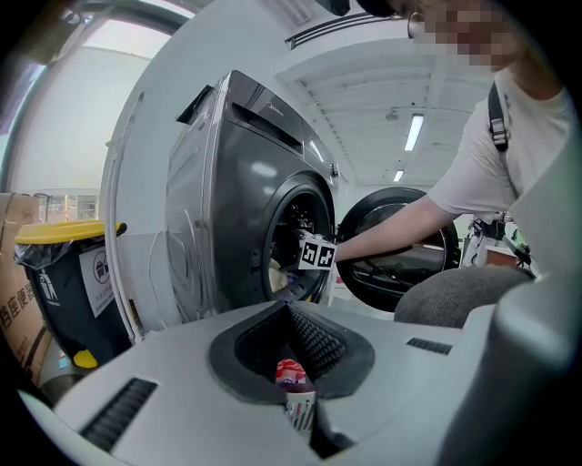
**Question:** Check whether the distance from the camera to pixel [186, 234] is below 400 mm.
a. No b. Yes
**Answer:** b. Yes

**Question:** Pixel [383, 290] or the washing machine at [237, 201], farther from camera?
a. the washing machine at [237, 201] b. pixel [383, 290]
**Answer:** b. pixel [383, 290]

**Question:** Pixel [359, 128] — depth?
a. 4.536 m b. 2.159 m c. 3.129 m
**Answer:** b. 2.159 m

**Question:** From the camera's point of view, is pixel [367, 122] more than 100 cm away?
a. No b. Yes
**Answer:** b. Yes

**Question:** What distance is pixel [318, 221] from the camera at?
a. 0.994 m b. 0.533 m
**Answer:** b. 0.533 m

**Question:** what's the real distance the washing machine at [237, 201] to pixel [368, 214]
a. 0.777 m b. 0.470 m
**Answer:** b. 0.470 m

